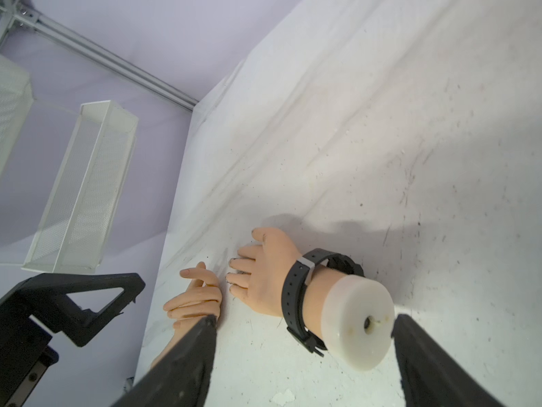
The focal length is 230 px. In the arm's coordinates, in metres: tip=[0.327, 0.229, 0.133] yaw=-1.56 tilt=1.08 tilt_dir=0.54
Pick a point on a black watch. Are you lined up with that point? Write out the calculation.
Black watch: pixel (297, 279)
Where the gripper would land if lowered straight down: (380, 320)
Offset right in the image: about -0.055 m
Offset up in the image: about 0.025 m
Image right, in the arm's axes = (cos(yaw), sin(yaw)) = (cos(-1.56), sin(-1.56)) = (0.011, -1.000)
Image up, in the arm's axes = (-sin(yaw), cos(yaw)) = (1.000, 0.011)
Move = offset right * image right + offset up * image up = -0.055 * (0.011, -1.000) + 0.025 * (1.000, 0.011) = (0.024, 0.055) m
New position = tip + move = (0.327, 0.229) + (0.024, 0.055) = (0.351, 0.284) m
Distance to move = sqrt(0.024^2 + 0.055^2) = 0.060 m
Lined up (within 0.02 m)? 0.060 >= 0.02, so no
